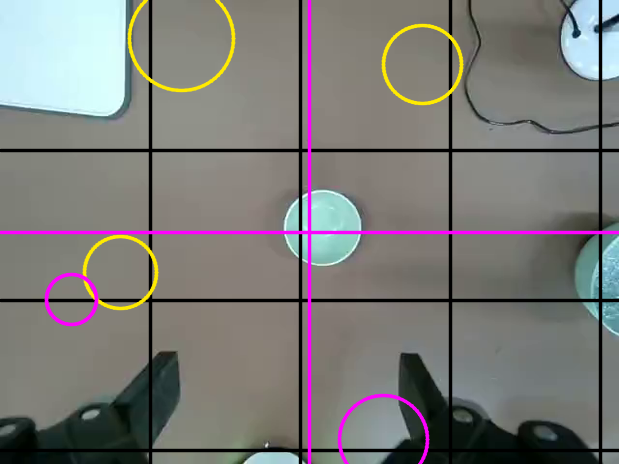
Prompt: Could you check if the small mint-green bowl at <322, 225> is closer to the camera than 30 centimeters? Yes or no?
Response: no

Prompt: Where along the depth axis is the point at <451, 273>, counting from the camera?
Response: 65.6 centimeters or so.

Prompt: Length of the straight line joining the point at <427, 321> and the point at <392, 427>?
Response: The distance is about 22.3 centimeters.

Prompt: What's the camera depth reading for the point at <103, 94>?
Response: Its depth is about 59.1 centimeters.

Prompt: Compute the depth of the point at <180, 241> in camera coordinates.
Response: Around 64.5 centimeters.

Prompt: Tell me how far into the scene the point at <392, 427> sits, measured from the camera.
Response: 71.6 centimeters from the camera.

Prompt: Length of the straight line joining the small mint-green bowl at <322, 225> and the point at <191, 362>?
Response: Best guess: 35.0 centimeters.

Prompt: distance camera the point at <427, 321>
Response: I'd estimate 67.3 centimeters.

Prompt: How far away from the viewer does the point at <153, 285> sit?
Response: The point at <153, 285> sits about 66.0 centimeters away.

